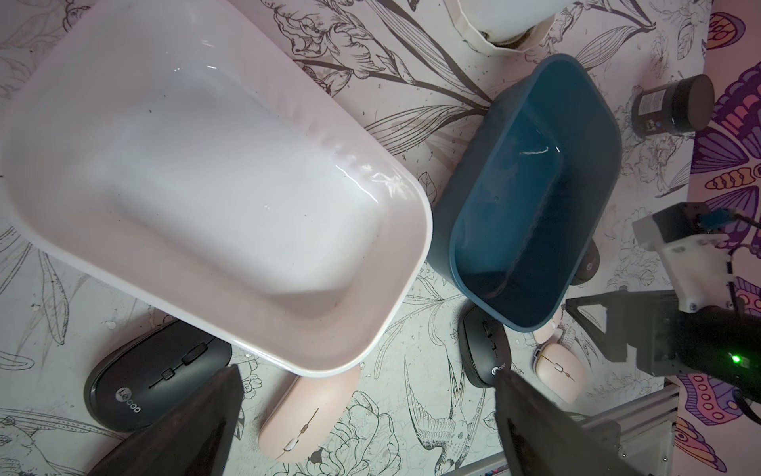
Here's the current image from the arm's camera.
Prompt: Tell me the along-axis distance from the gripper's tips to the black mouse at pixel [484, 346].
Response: 16 centimeters

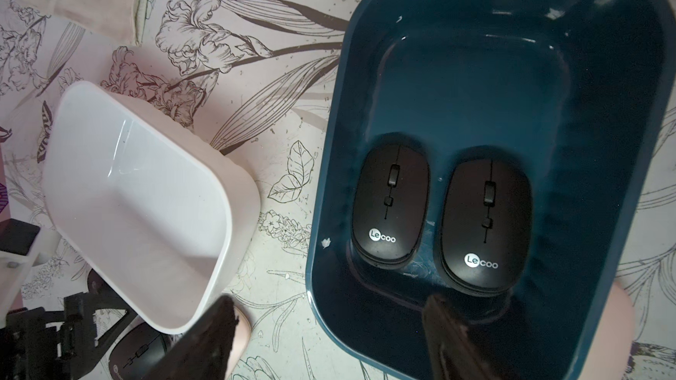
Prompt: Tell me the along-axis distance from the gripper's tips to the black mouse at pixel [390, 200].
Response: 11 centimeters

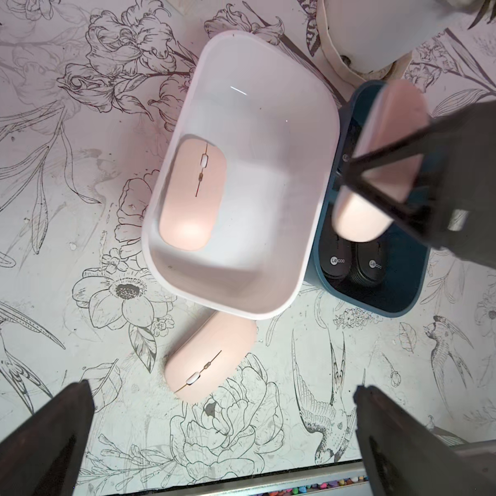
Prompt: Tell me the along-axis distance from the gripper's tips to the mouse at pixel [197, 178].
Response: 22 centimeters

